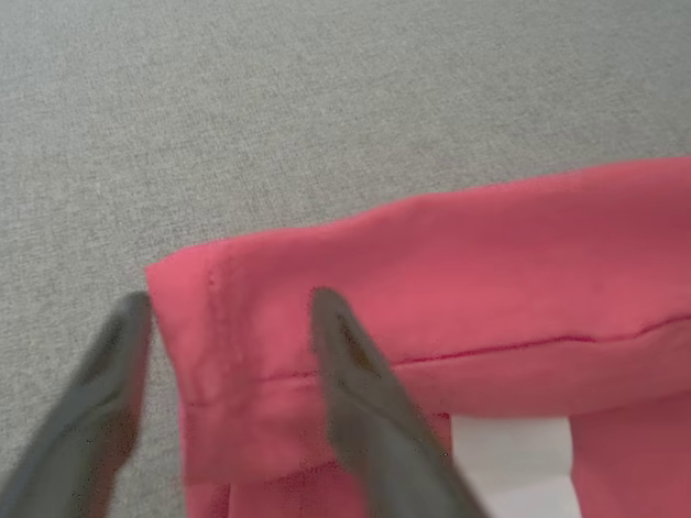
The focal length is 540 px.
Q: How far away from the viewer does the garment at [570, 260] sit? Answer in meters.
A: It's roughly 0.135 meters from the lens.
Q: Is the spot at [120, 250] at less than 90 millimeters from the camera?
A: no
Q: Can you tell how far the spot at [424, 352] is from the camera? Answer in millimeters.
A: Approximately 118 millimeters.
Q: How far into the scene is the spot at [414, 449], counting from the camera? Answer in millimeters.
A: Close to 76 millimeters.
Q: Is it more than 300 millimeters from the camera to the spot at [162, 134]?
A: no
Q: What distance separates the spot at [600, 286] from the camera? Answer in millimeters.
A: Its depth is about 133 millimeters.
